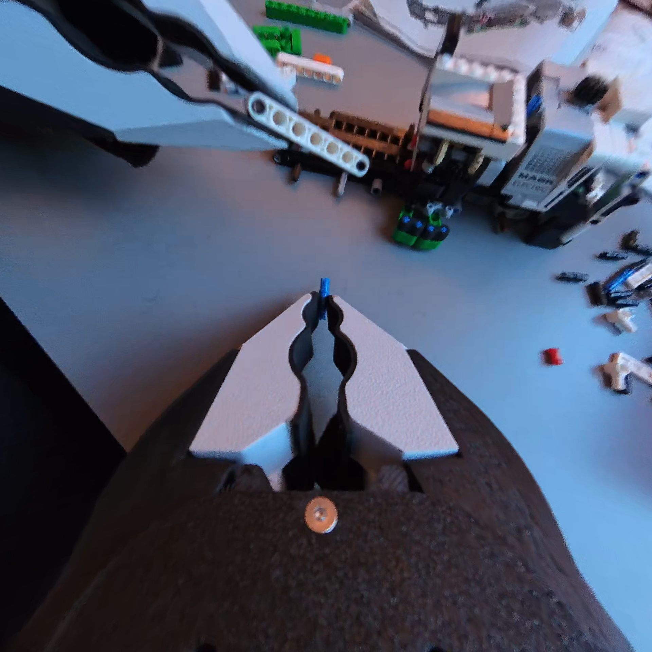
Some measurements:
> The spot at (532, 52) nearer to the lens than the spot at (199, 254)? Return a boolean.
false
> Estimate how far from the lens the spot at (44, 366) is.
15 centimetres
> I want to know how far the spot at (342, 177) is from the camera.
19 centimetres
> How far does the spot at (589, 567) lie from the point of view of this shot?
14 centimetres
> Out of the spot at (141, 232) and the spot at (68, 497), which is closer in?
the spot at (68, 497)
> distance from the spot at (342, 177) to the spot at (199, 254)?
11 centimetres
